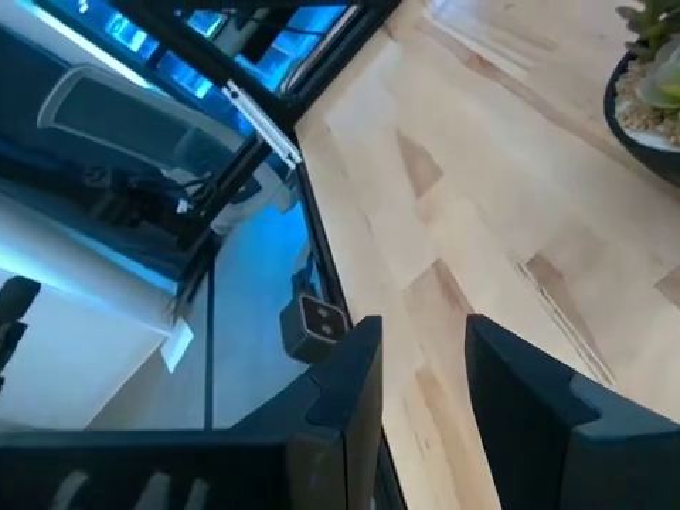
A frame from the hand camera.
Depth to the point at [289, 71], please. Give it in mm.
Somewhere near 751 mm.
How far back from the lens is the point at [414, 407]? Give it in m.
Somewhere near 0.292 m.
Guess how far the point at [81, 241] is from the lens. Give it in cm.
316.6 cm from the camera.
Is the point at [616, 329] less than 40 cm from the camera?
Yes.
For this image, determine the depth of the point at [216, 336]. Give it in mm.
It's 2646 mm away.
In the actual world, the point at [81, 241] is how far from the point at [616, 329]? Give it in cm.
They're about 346.7 cm apart.
